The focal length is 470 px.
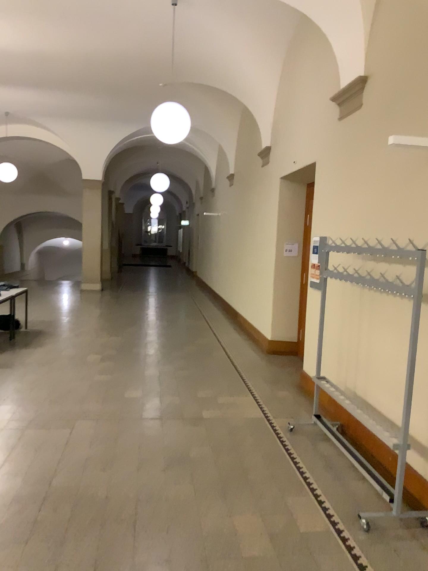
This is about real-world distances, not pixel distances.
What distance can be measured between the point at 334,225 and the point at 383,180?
1075 mm

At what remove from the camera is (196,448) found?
3.91 m

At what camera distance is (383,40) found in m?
3.89

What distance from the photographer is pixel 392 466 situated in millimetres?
3242

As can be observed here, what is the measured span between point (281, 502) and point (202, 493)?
0.53 meters

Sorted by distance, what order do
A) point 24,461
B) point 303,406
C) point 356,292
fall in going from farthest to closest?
1. point 303,406
2. point 356,292
3. point 24,461

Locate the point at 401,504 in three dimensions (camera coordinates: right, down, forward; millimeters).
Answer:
(1196, 1428, 3004)

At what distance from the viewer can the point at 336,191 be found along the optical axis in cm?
482

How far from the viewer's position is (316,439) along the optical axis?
4.18 metres

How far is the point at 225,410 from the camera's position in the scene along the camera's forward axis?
473 centimetres

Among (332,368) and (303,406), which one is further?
(303,406)

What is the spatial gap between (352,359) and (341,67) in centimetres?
277

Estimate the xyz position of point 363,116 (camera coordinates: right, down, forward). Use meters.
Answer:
(1.35, -1.47, 4.25)

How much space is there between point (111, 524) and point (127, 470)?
648 millimetres

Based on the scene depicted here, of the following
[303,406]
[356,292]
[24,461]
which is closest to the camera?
[24,461]

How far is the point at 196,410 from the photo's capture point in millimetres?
4707

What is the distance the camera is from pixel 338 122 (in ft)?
15.6

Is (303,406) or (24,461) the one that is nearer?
(24,461)

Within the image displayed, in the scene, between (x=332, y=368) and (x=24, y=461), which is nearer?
(x=24, y=461)

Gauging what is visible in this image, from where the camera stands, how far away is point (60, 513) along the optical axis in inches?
115

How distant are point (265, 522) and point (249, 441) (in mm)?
1123

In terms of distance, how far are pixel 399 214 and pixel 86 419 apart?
128 inches

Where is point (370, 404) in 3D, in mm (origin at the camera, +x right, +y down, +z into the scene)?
(1281, 1016, 3859)
